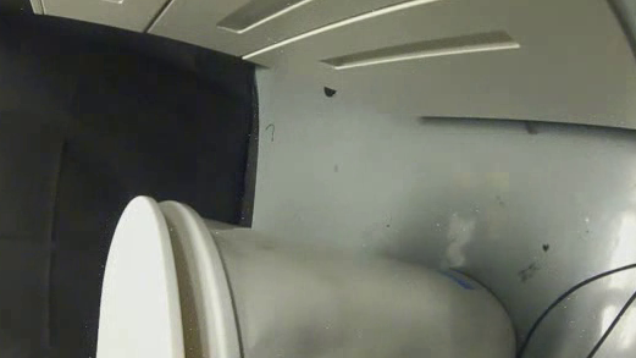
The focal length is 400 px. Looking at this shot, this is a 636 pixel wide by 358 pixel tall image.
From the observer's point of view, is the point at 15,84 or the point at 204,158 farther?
the point at 204,158

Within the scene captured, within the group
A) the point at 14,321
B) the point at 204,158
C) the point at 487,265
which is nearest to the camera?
the point at 487,265

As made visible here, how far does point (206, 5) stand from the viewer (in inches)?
12.90

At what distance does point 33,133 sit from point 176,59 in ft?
1.691

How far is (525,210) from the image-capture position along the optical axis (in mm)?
540

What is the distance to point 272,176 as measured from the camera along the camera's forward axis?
3.564 ft

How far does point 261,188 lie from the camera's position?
1.125m

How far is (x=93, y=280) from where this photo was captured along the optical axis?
894 mm

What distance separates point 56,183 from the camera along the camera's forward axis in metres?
0.875

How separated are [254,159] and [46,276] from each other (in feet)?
2.426

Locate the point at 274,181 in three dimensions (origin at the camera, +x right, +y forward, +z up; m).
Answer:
(-0.117, 1.075, -0.007)

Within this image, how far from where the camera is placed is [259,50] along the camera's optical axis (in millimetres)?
456

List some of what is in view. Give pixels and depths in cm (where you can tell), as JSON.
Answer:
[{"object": "bowl", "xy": [375, 354]}, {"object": "glossy grey floor", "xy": [471, 176], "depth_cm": 62.5}]

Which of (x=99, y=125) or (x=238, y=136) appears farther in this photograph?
(x=238, y=136)

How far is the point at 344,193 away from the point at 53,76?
0.859 m

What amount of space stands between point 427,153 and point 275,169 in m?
0.496

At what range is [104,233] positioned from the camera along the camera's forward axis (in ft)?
3.072

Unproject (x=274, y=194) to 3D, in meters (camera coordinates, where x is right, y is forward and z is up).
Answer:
(-0.116, 1.063, -0.048)
